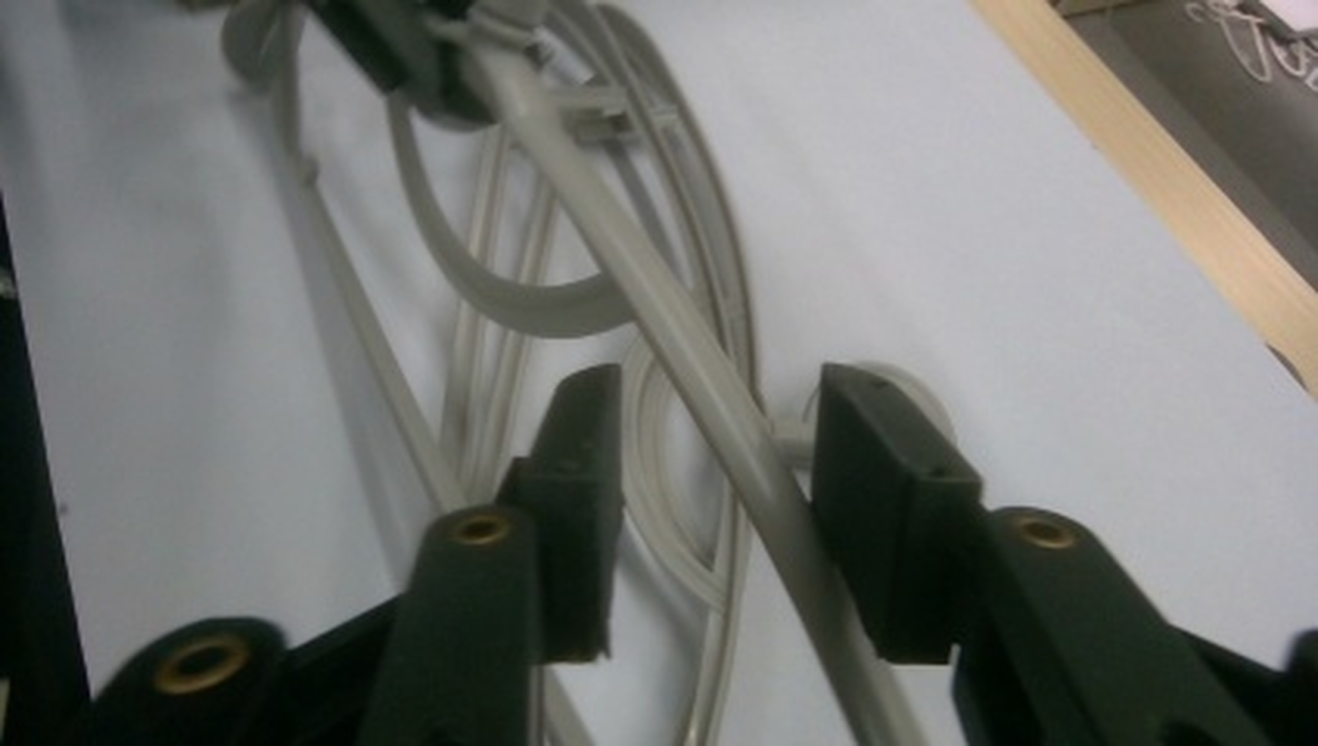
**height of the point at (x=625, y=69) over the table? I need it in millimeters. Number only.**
16

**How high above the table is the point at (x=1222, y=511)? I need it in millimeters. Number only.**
0

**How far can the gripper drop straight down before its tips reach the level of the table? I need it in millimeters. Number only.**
139

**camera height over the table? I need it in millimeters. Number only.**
241

